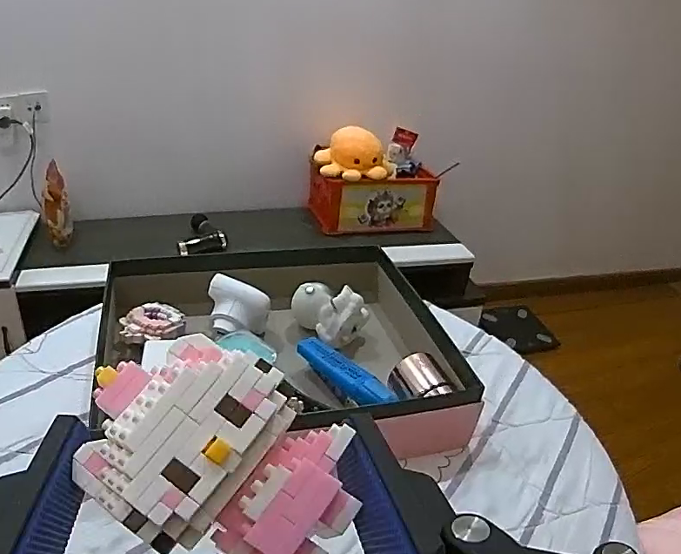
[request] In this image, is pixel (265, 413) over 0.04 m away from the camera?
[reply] yes
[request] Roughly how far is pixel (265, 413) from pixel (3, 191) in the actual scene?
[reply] 1.53 m
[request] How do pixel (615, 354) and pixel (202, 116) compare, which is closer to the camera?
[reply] pixel (202, 116)
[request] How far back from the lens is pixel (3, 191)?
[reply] 1.28 m
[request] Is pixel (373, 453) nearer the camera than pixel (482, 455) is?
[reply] yes
